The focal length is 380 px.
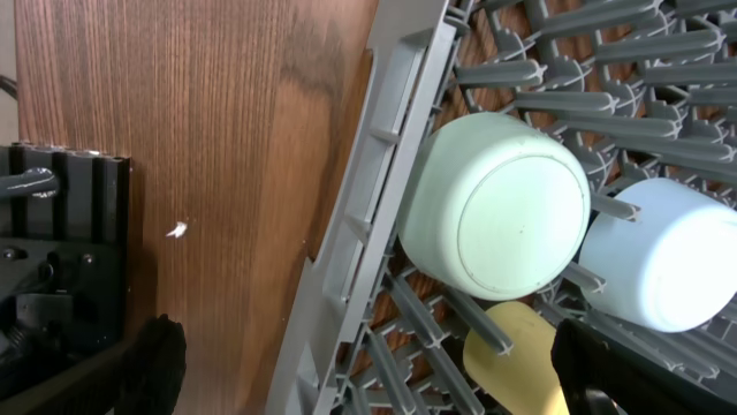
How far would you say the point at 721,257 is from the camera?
10.07 inches

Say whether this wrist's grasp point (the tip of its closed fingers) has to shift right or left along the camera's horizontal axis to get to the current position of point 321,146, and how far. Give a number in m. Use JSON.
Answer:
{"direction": "left", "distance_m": 0.033}

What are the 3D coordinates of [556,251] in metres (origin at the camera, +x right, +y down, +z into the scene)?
(0.109, 0.025, 0.217)

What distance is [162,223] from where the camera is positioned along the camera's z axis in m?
0.253

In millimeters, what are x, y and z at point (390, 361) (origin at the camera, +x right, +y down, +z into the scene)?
(15, 111, 271)

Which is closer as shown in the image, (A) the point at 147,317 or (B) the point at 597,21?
(B) the point at 597,21

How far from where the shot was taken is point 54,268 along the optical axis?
0.221m

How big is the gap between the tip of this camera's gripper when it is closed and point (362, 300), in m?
0.096

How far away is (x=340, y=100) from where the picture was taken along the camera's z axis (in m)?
0.259

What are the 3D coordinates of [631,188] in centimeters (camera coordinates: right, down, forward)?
(19.8, -1.5, 28.0)

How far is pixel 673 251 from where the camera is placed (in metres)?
0.245

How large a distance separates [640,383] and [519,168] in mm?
142

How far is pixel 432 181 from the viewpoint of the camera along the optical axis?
0.203 meters

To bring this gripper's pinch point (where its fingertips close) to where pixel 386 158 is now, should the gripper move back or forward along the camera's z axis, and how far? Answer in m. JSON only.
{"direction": "forward", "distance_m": 0.089}

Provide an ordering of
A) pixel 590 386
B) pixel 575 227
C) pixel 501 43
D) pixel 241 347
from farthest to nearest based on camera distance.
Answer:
pixel 241 347 → pixel 501 43 → pixel 575 227 → pixel 590 386

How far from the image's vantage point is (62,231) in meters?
0.221

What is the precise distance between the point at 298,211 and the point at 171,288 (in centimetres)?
10.6

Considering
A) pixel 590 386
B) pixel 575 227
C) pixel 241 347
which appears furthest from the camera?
pixel 241 347

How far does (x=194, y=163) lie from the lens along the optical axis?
0.247 metres

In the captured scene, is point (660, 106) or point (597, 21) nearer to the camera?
point (597, 21)

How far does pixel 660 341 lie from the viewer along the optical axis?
333 mm

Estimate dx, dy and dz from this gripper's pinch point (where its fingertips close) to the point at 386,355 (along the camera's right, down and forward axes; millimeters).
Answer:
(13, 75, 181)

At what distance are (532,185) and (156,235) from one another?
24.1 cm

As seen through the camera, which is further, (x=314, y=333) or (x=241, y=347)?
(x=241, y=347)

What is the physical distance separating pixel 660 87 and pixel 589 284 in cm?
17.8

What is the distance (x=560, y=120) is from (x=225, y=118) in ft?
0.823

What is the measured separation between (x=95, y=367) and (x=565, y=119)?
316mm
